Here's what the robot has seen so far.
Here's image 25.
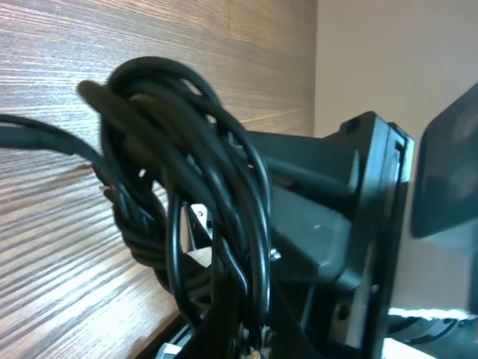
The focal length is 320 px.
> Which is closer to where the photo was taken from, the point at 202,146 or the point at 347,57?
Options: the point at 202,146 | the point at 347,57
the point at 202,146
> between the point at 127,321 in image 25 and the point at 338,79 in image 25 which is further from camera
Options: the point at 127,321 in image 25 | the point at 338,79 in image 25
the point at 338,79 in image 25
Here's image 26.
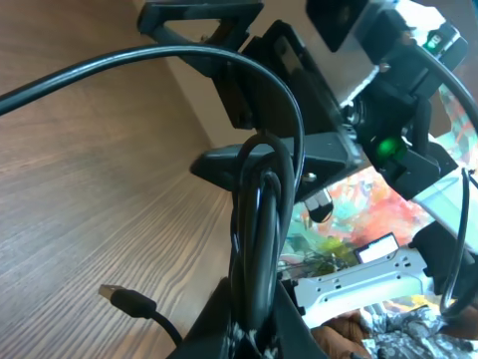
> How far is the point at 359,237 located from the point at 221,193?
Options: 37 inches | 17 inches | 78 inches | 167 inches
78 inches
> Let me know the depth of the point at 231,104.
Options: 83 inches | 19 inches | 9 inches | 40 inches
9 inches
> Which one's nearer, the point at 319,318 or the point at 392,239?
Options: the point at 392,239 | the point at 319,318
the point at 319,318
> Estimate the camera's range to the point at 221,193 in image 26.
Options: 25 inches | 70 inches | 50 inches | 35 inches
35 inches
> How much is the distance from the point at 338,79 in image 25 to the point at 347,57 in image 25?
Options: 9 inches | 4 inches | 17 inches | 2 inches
2 inches
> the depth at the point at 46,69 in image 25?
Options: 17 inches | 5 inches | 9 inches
9 inches
